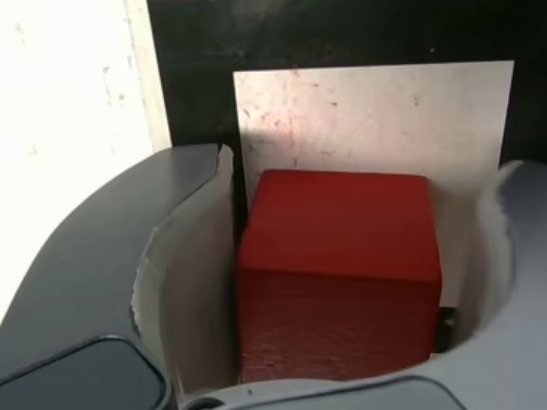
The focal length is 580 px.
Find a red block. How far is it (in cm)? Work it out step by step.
Position in the image: (337, 267)
Edge pixels: (237, 275), (440, 275)
Span in pixels = 440 - 237 = 203 px
Actual span ≈ 3.9 cm
Distance from the camera = focal length · actual span / span in pixels = 580 · 3.9 / 203 = 11.1 cm
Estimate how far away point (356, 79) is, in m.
0.13
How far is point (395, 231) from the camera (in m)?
0.12
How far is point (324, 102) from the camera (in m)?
0.14
